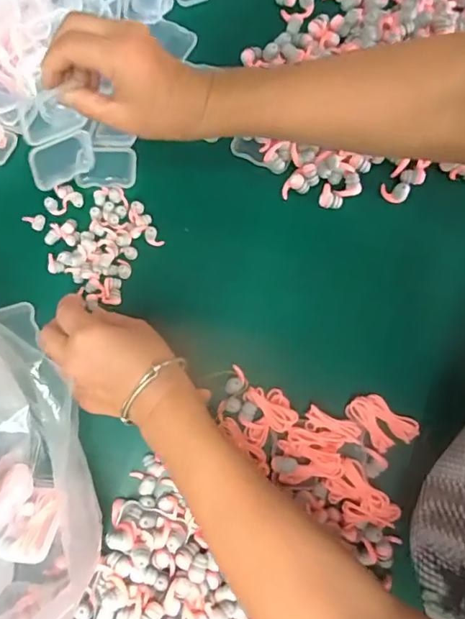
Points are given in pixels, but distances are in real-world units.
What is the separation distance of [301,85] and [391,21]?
19.4cm

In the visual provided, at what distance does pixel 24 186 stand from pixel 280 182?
0.23 meters

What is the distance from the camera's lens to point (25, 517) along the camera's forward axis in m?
0.35

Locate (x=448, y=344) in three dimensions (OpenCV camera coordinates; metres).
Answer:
(0.186, 0.034, 0.471)

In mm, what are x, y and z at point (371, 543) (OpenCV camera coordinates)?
(105, 184, 398)

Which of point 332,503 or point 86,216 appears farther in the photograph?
point 86,216

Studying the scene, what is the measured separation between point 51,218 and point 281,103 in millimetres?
225

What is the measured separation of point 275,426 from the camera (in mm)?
410

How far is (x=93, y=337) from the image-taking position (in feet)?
1.14

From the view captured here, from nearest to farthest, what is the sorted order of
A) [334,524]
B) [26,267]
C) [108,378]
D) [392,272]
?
[108,378]
[334,524]
[26,267]
[392,272]

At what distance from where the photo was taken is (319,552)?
11.05 inches

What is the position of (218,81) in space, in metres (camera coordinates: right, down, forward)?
(-0.012, -0.156, 0.366)

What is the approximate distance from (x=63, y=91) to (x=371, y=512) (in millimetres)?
389

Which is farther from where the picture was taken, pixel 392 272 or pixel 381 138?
pixel 392 272

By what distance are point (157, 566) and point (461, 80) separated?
1.238 feet

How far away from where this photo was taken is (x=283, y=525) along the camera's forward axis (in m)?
0.29

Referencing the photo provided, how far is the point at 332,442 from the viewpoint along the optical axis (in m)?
0.41

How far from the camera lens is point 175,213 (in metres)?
0.47

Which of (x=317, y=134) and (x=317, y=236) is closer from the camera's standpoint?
(x=317, y=134)

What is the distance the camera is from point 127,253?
0.45 metres

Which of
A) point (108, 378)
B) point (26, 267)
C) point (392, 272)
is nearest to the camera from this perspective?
point (108, 378)

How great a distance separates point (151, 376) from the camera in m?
0.34

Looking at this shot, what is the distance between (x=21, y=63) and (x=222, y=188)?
21.9 centimetres
